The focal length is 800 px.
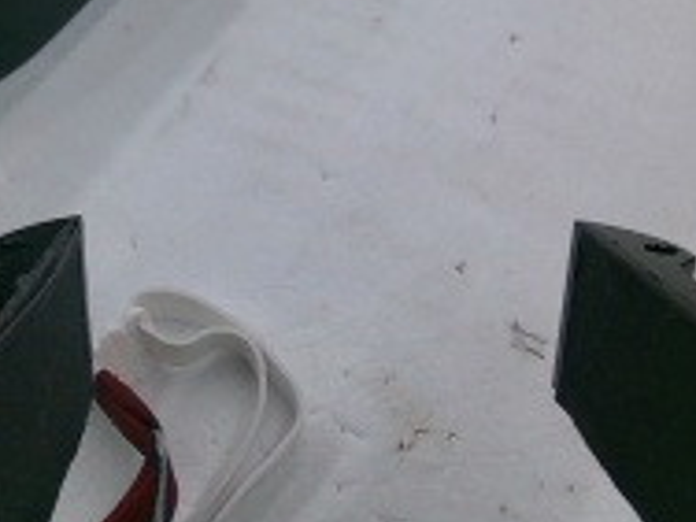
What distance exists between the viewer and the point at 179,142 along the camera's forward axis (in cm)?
19.1

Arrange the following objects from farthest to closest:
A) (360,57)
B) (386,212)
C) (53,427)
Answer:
(360,57), (386,212), (53,427)

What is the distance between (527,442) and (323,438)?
0.131ft

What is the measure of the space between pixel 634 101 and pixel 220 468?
0.13m

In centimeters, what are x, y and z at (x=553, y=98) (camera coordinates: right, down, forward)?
(5.0, -4.0, 20.5)

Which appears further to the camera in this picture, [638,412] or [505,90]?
[505,90]

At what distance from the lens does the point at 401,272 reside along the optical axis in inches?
7.06

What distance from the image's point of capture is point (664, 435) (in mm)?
89

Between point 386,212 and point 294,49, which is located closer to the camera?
point 386,212

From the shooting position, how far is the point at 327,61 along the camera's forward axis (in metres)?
0.21

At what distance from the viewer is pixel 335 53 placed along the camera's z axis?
20.7 cm

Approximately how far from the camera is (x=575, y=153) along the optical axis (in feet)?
0.65

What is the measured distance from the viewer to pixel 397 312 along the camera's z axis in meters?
0.17

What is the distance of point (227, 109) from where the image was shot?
0.646ft

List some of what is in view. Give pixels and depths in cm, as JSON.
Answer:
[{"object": "white strap", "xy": [272, 379], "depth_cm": 16.5}]

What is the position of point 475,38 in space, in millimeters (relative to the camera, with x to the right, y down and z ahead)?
(32, -58, 212)

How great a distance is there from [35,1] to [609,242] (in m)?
0.15

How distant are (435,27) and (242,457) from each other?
0.12 m
